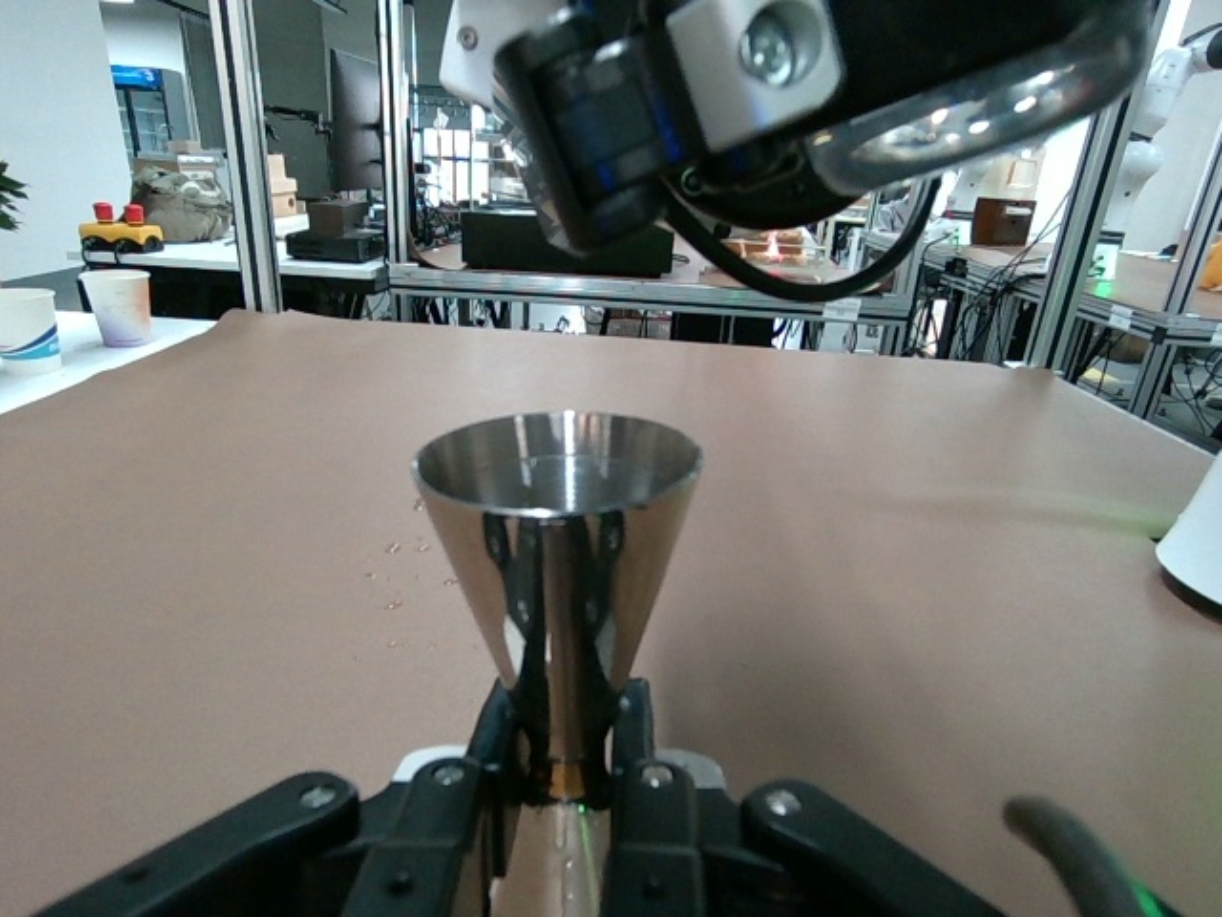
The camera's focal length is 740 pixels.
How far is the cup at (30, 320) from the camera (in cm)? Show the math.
Real size ≈ 9.2 cm
Edge pixels: (30, 289), (30, 373)
Size in the image = 373 - 289 = 84 px
Depth = focal length * real size / size in the image = 740 * 9.2 / 84 = 81.0 cm
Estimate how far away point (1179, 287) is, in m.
1.682
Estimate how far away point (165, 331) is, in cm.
102.5
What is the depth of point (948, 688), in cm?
38.8
